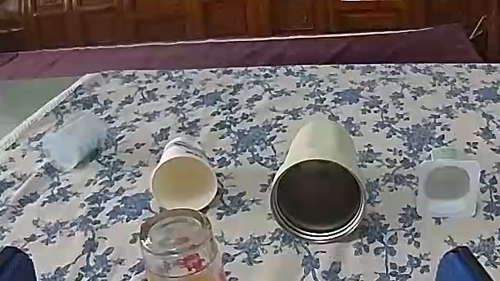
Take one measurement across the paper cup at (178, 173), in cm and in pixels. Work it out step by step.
True size ≈ 6.8 cm
Edge pixels: (152, 173), (214, 173)
Apparent size = 214 - 152 = 62 px
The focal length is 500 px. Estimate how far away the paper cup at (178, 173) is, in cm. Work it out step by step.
Distance from the camera = focal length · true size / apparent size = 500 · 6.8 / 62 = 54.8 cm
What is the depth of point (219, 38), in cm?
157.4
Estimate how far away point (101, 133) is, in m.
0.706
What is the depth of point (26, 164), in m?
0.697
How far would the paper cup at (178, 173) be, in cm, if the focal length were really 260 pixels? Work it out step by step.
Distance from the camera = focal length · true size / apparent size = 260 · 6.8 / 62 = 28.5 cm
